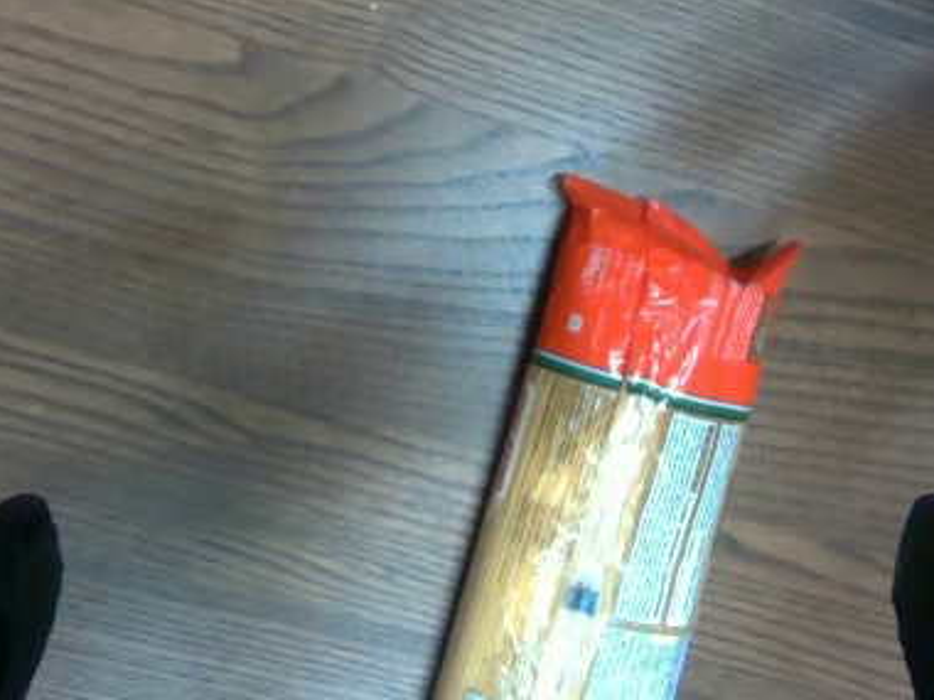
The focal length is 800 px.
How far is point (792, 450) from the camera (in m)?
0.320
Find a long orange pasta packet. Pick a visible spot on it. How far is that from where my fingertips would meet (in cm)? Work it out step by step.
Where the fingertips would meet: pixel (456, 543), depth ≈ 9.5 cm
Long orange pasta packet: pixel (640, 384), depth ≈ 27.2 cm
Ahead = object depth - fingertip depth = 27.2 - 9.5 = 17.7 cm
Right of the fingertips ≈ 6.1 cm
Down from the fingertips ≈ 0.8 cm
Total distance = sqrt(ahead^2 + right^2 + down^2) = sqrt(17.7^2 + 6.1^2 + 0.8^2) = 18.7 cm
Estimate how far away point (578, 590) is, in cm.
27.4
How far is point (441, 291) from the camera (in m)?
0.300
